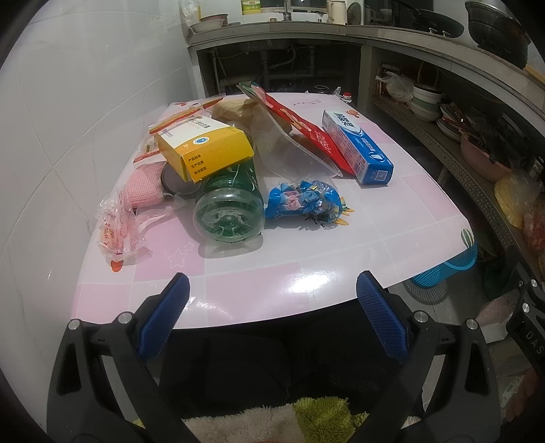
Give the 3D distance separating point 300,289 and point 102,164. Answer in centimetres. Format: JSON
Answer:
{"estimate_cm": 45.6}
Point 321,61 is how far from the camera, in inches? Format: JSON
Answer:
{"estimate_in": 47.7}
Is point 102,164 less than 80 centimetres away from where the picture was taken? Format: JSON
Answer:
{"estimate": true}
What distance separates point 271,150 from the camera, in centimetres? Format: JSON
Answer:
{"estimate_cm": 23.1}
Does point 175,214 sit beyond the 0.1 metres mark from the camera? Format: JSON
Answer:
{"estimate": true}
